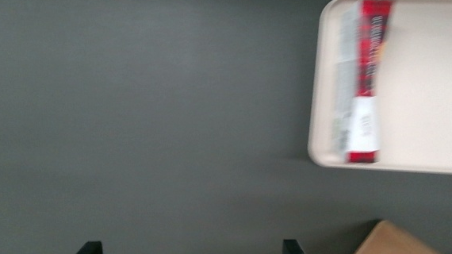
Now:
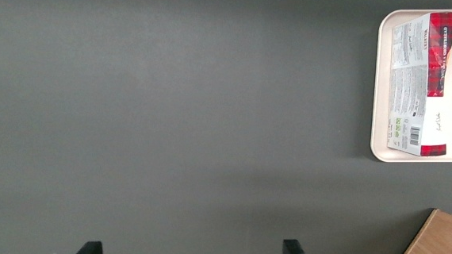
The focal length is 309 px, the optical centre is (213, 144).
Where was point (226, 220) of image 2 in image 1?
[156, 216]
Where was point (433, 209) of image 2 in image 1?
[379, 221]
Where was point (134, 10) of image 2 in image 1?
out of view
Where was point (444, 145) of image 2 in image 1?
[373, 152]
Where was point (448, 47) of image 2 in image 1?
[381, 40]
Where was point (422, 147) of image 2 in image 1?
[350, 152]
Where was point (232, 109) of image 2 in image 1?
[161, 100]
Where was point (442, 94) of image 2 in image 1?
[369, 94]
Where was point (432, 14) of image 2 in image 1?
[363, 1]
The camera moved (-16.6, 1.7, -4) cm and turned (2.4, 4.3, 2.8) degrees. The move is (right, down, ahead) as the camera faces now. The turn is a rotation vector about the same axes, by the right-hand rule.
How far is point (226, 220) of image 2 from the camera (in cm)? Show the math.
Match in image 1: (156, 216)
Lens distortion: small
With the camera's turn undone = (156, 216) rotated by (-2.4, -4.3, -2.8) degrees = (135, 234)
Disparity in x = 135 - 226 = -91 px
Pixels from centre = 135 - 213 = -78 px
Depth = (focal length × move right - pixels from centre × move ahead) / disparity = (309 × (-16.6) - (-78) × (-4)) / (-91) = (-5129.4 - 312) / (-91) = -5441.4 / (-91) = 59.8 cm
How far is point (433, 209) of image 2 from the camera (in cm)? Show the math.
Match in image 1: (379, 221)
Lens distortion: small
With the camera's turn undone = (379, 221) rotated by (-2.4, -4.3, -2.8) degrees = (356, 224)
Disparity in x = 356 - 433 = -77 px
Pixels from centre = 356 - 213 = 143 px
Depth = (focal length × move right - pixels from centre × move ahead) / disparity = (309 × (-16.6) - 143 × (-4)) / (-77) = (-5129.4 - (-572)) / (-77) = -4557.4 / (-77) = 59.2 cm
